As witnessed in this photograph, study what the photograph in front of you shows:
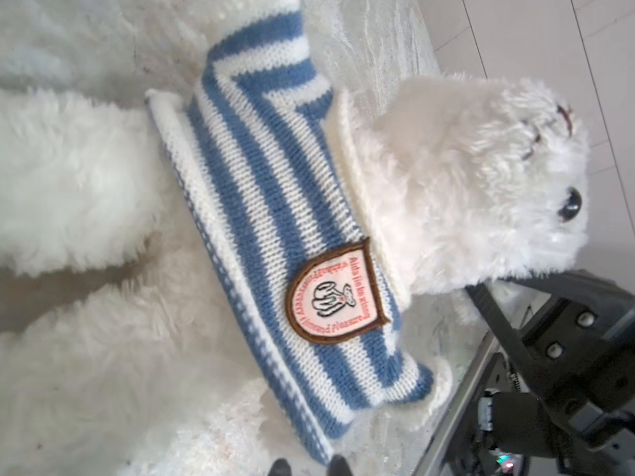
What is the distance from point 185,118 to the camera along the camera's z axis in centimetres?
13.9

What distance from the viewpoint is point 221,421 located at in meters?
0.19

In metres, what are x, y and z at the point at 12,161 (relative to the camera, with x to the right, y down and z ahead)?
(-0.095, -0.022, 0.109)

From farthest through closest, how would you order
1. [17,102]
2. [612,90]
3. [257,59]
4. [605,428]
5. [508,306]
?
[612,90], [508,306], [605,428], [257,59], [17,102]

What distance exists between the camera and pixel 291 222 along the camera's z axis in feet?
0.43

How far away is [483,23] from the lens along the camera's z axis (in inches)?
23.60

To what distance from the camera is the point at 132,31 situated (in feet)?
0.71

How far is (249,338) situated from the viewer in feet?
0.41

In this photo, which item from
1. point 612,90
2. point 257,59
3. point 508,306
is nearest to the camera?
point 257,59

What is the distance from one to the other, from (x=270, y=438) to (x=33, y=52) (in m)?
0.23

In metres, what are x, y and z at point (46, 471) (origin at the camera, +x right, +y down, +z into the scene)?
(-0.110, 0.088, 0.130)

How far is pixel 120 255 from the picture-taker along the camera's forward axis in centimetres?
14.8

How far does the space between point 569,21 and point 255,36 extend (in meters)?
0.59

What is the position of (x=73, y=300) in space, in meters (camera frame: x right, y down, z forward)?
(-0.111, 0.027, 0.153)

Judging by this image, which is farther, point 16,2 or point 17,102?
point 16,2

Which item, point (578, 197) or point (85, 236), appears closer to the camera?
point (85, 236)

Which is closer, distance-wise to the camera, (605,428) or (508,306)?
(605,428)

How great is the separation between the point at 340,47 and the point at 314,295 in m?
0.33

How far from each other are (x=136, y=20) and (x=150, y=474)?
0.775ft

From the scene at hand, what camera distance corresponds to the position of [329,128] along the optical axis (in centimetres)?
14.1

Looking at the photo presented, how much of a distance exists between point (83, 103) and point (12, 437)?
12.2 centimetres

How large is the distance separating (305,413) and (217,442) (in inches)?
3.38

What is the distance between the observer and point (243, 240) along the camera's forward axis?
12.8 centimetres
